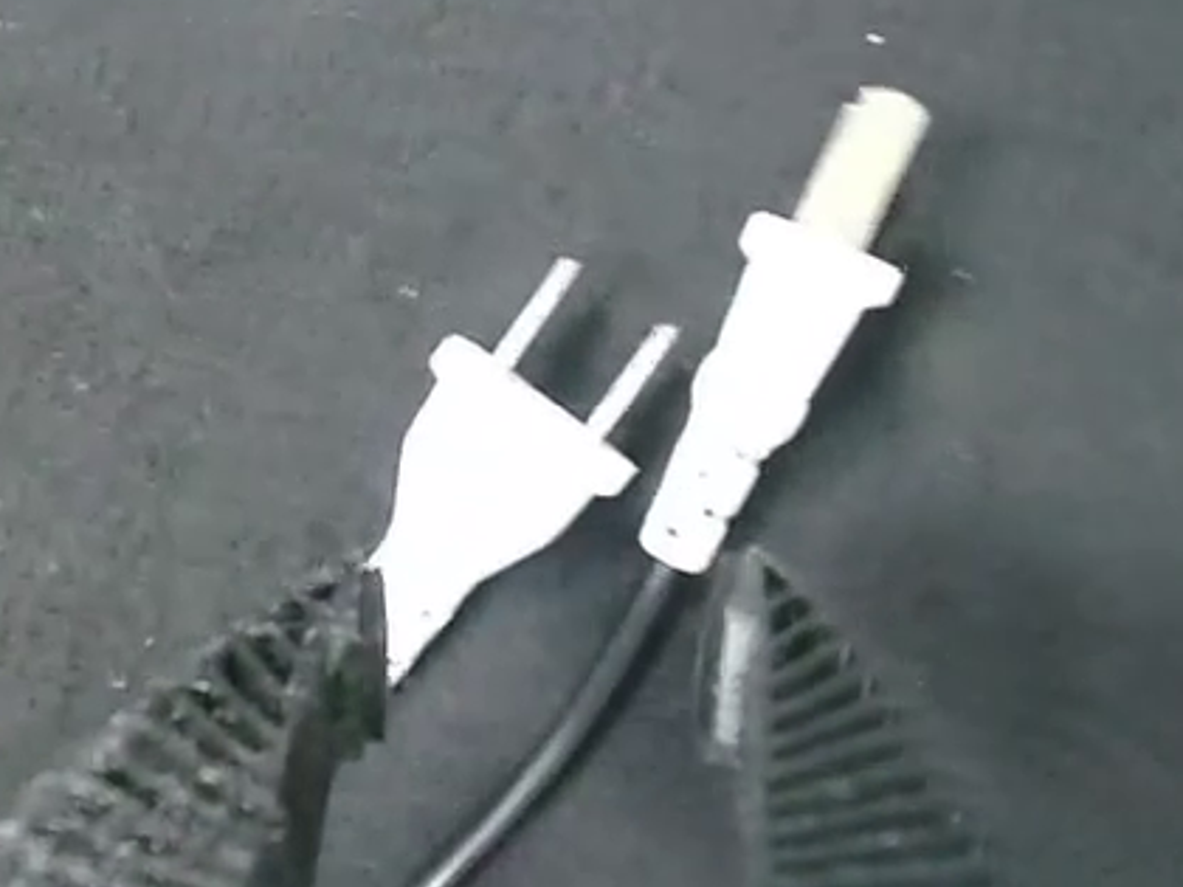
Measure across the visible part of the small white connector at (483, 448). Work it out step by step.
Real size ≈ 2.1 cm
Endpoints: (434, 390), (556, 533)
Size in pixels = √((556 − 434)² + (533 − 390)²) = 188 px
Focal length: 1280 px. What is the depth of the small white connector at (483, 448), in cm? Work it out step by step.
Distance = focal length × real size ÷ size in pixels = 1280 × 2.1 ÷ 188 = 14.3 cm
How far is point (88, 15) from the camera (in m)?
0.159
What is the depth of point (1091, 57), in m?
0.140
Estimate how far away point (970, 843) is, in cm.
9.1
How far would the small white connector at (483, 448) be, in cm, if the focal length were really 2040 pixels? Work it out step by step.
Distance = focal length × real size ÷ size in pixels = 2040 × 2.1 ÷ 188 = 22.8 cm
